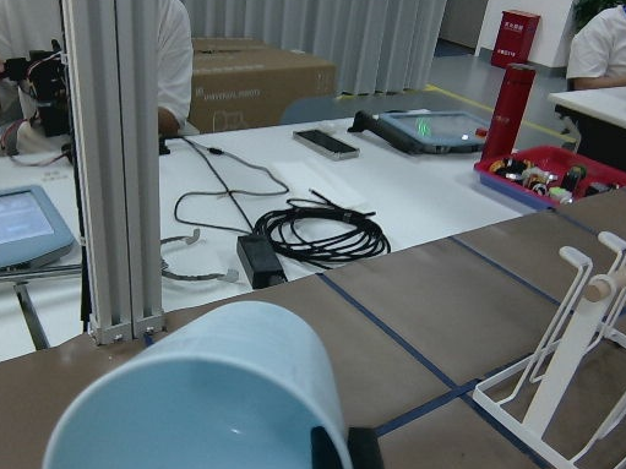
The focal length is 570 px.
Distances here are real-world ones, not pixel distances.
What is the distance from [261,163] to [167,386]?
103.1cm

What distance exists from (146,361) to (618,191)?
44.20 inches

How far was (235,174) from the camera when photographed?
114.6cm

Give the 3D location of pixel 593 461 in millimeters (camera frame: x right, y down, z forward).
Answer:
(248, 200, 495)

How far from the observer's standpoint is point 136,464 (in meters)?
0.188

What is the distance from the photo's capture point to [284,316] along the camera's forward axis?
213 mm

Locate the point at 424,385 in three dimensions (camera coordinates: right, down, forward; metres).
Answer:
(0.110, 0.149, 0.558)

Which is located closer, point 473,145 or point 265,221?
point 265,221

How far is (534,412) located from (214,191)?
727 millimetres

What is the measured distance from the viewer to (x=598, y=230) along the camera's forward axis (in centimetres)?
92.1

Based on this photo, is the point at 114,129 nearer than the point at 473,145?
Yes

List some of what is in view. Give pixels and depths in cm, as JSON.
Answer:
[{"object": "cup", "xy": [196, 427], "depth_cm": 20.7}]

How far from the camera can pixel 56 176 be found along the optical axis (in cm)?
104.6

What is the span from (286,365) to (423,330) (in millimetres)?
497

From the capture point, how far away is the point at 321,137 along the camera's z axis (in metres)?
1.367

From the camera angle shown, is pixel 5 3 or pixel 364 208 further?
pixel 5 3

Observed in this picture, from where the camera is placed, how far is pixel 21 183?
3.317 ft

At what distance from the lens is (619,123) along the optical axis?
1.892 m
